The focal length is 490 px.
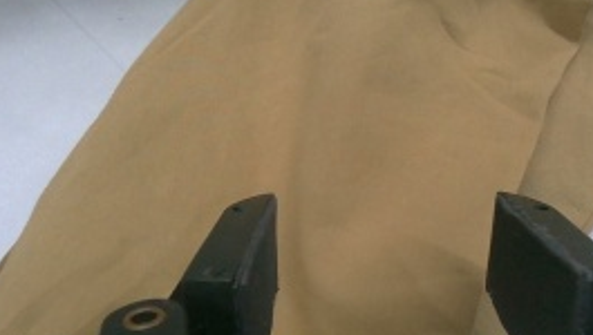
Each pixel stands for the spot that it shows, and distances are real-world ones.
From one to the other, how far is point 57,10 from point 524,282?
0.831 ft

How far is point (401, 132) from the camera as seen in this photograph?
16.9cm

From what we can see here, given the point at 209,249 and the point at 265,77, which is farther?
the point at 265,77

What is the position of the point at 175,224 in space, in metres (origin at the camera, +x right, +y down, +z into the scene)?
(-0.040, 0.019, 0.165)

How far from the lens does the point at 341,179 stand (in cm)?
16.2

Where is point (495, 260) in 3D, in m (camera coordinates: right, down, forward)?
(0.041, 0.019, 0.095)

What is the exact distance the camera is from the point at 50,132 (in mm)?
207

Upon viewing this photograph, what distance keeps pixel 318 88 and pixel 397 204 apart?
0.054 metres

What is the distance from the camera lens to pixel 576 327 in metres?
0.066

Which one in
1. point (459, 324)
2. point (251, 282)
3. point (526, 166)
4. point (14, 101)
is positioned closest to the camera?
point (251, 282)

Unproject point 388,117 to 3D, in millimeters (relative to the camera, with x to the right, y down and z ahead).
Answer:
(33, -18, 171)

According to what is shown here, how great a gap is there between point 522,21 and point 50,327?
0.199m

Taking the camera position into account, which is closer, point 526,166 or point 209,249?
point 209,249

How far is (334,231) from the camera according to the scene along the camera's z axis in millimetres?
155

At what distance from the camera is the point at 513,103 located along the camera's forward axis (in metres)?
0.172

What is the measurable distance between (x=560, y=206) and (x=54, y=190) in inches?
6.76

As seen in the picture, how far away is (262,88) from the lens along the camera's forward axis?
7.50 inches

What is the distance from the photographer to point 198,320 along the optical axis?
70 mm

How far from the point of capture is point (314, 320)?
14.2 centimetres

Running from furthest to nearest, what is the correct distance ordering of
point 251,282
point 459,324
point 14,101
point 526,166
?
point 14,101 → point 526,166 → point 459,324 → point 251,282

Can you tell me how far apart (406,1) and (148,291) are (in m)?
0.139

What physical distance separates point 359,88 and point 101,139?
0.097m
